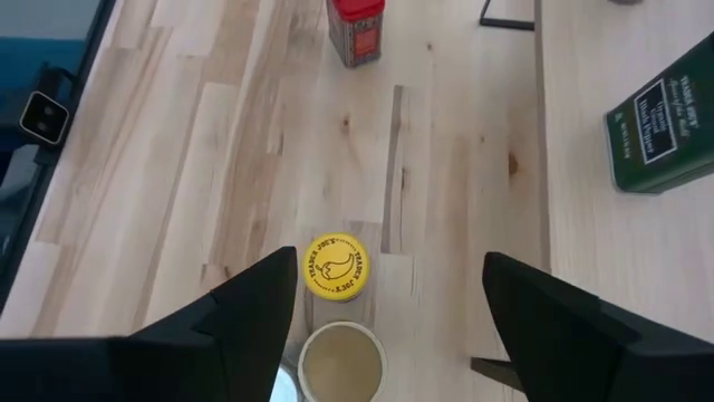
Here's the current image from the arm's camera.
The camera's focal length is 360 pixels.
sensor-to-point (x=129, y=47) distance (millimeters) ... 439
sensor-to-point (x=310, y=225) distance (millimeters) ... 376
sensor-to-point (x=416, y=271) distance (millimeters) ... 363
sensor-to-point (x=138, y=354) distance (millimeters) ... 40
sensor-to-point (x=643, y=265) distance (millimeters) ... 218
